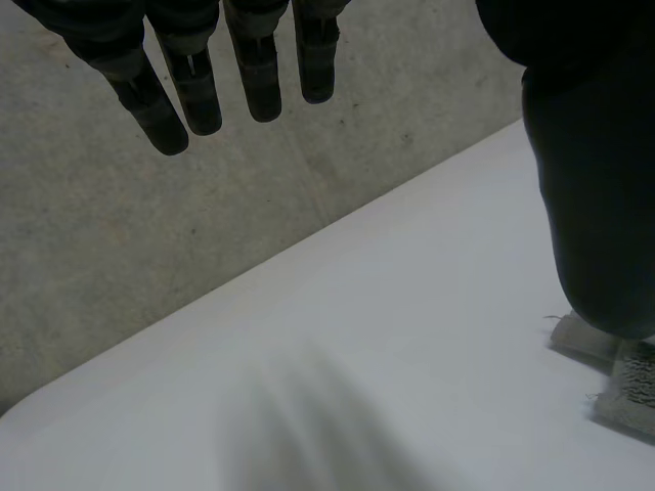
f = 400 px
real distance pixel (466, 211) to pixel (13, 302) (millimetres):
622
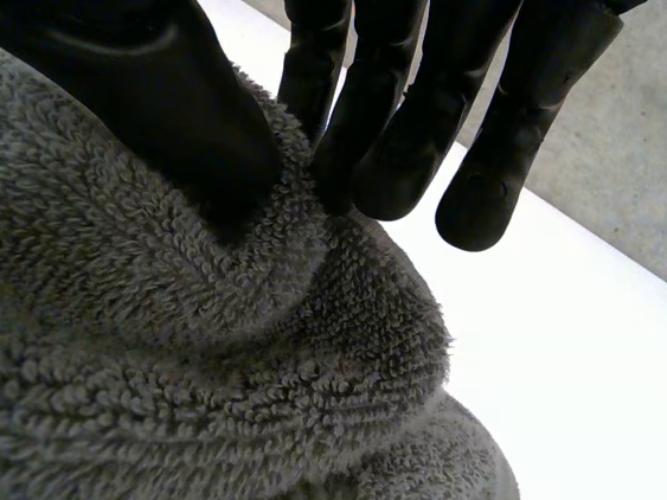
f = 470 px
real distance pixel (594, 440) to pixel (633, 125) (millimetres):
381
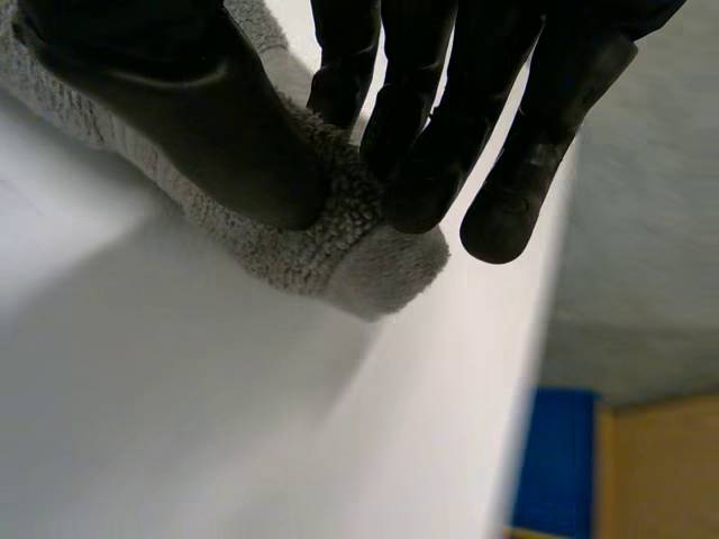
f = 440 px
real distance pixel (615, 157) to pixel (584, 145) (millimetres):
47
